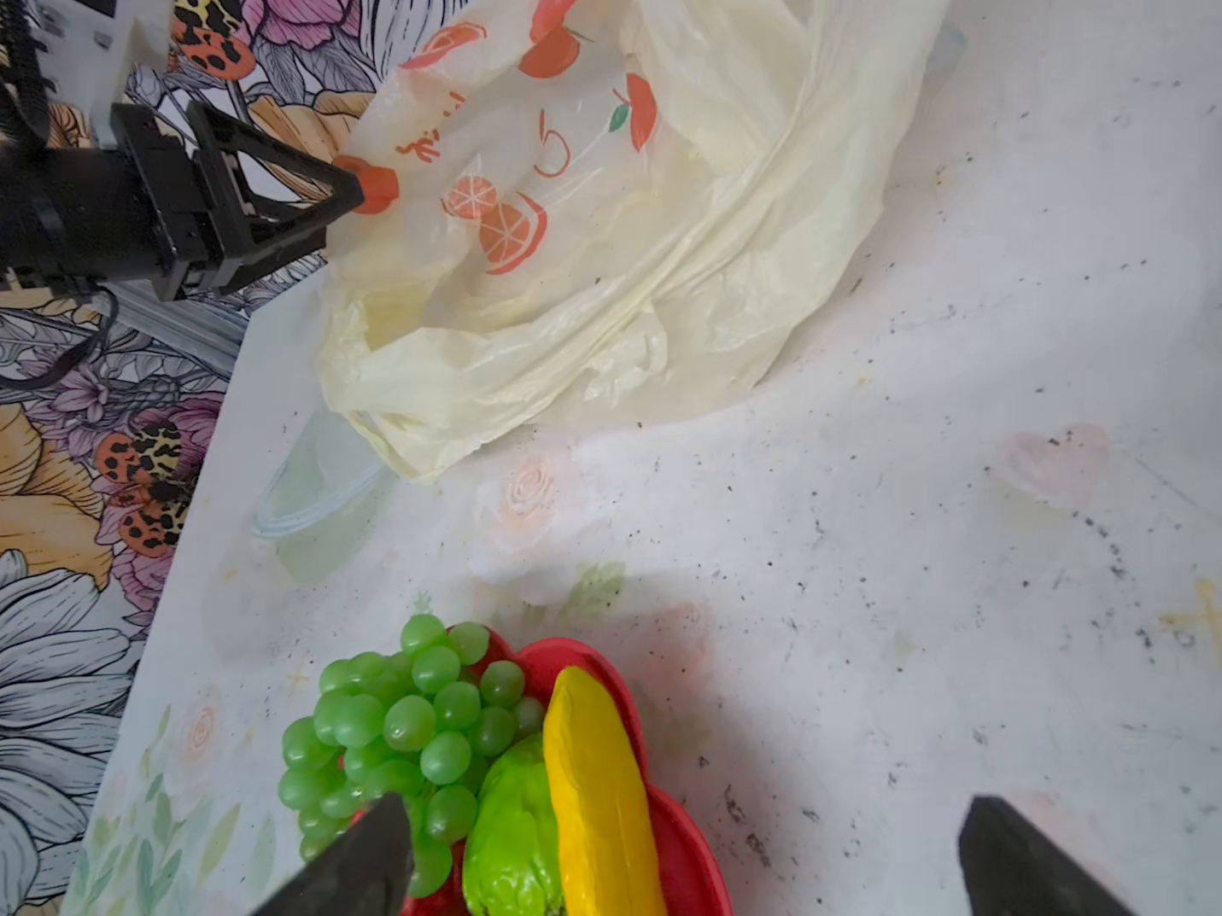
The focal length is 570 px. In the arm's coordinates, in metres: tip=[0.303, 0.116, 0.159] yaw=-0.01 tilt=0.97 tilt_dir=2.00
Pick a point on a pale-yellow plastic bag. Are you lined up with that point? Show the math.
Pale-yellow plastic bag: at (621, 172)
Spot straight below the gripper: (892, 782)
Error right in the image ≈ -0.142 m
Error up in the image ≈ 0.376 m
Image right, in the arm's axes = (cos(yaw), sin(yaw)) = (cos(-0.01), sin(-0.01)) = (1.000, -0.010)
Image up, in the arm's axes = (-sin(yaw), cos(yaw)) = (0.010, 1.000)
Move = error right * image right + error up * image up = -0.142 * (1.000, -0.010) + 0.376 * (0.010, 1.000) = (-0.138, 0.377) m
Goal = tip + move = (0.303, 0.116) + (-0.138, 0.377) = (0.165, 0.493) m
Length of the move = sqrt((-0.138)^2 + 0.377^2) = 0.401 m
Lined up (within 0.02 m)? 0.401 >= 0.02, so no
